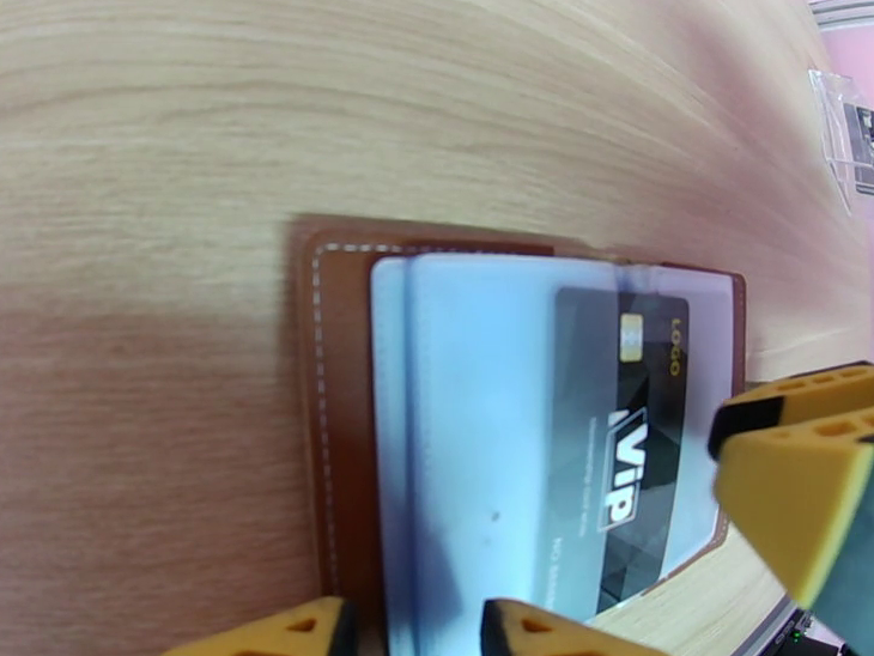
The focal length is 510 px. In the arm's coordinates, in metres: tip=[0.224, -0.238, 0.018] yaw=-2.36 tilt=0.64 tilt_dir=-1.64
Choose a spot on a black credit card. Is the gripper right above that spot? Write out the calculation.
Black credit card: at (620, 463)
Spot straight below the gripper: (409, 608)
Gap right in the picture ≈ 0.057 m
Gap up in the picture ≈ 0.024 m
Picture right, in the arm's axes = (cos(yaw), sin(yaw)) = (cos(-2.36), sin(-2.36)) = (-0.710, -0.704)
Picture up, in the arm's axes = (-sin(yaw), cos(yaw)) = (0.704, -0.710)
Move = gap right × picture right + gap up × picture up = 0.057 × (-0.710, -0.704) + 0.024 × (0.704, -0.710) = (-0.024, -0.057) m
New position = tip + move = (0.224, -0.238) + (-0.024, -0.057) = (0.200, -0.295) m
Length of the move = √((-0.024)² + (-0.057)²) = 0.062 m
Lined up (within 0.02 m)? 0.062 ≥ 0.02, so no
